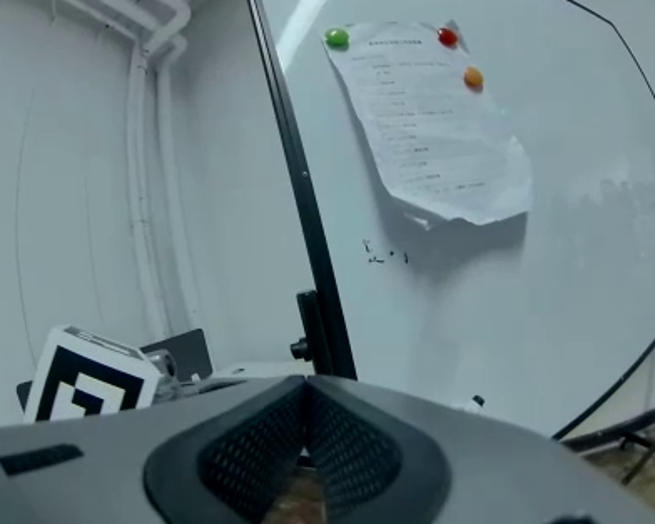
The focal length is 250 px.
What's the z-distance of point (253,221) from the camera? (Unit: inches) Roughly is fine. 48 in
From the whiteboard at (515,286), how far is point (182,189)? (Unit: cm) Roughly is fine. 145 cm
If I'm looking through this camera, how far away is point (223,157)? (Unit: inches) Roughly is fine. 50 in
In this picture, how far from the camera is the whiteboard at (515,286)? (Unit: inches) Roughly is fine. 10 in
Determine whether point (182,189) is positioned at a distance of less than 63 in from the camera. Yes
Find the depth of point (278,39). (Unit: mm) 249 mm
